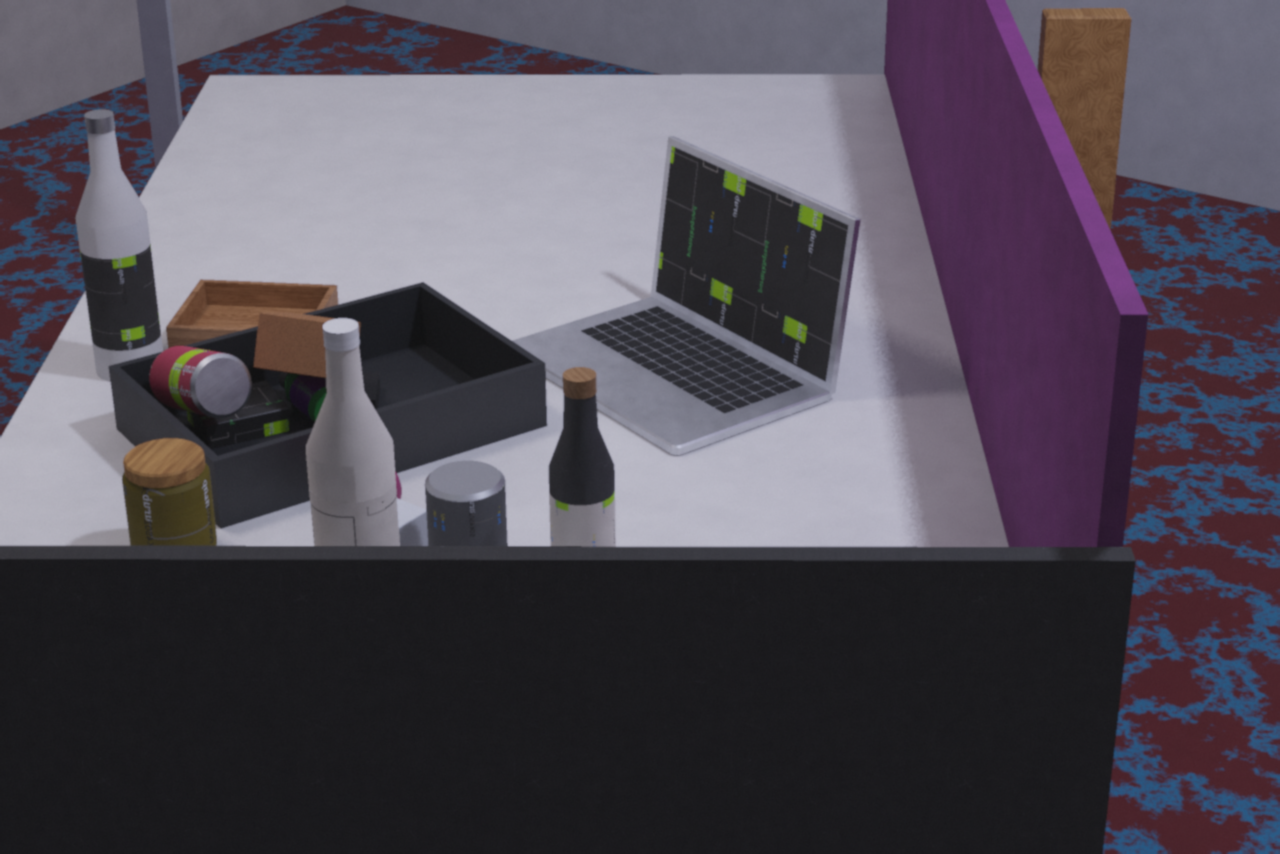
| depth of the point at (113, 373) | 2.3m |
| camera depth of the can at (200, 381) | 2.2m |
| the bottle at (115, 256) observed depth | 2.4m |
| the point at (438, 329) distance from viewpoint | 2.5m |
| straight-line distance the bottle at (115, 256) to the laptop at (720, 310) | 0.7m |
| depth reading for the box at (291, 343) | 2.3m |
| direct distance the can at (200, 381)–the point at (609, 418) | 0.4m |
